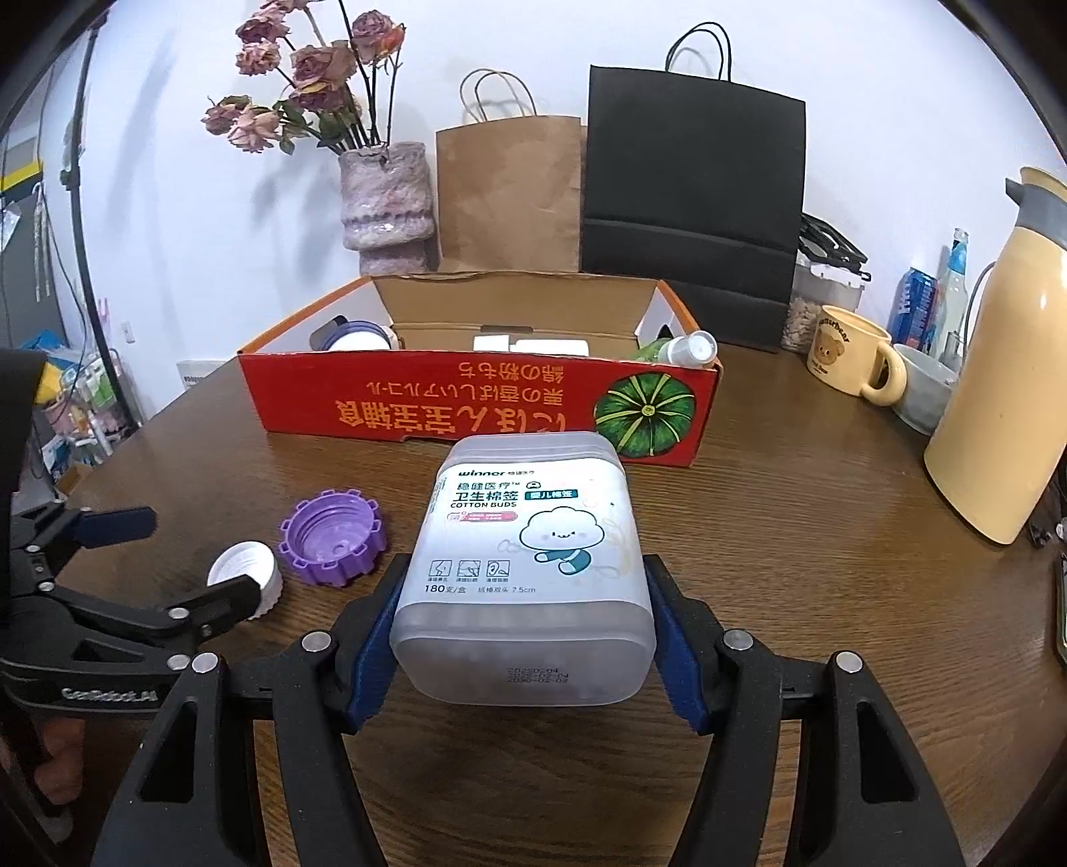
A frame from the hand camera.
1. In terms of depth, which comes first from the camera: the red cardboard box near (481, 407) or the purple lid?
purple lid
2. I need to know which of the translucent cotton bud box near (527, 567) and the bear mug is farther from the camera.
bear mug
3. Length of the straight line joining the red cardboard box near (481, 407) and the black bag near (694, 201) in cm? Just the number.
34.7
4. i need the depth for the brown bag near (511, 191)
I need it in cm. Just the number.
44.2
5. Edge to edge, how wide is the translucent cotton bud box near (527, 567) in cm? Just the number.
5.7
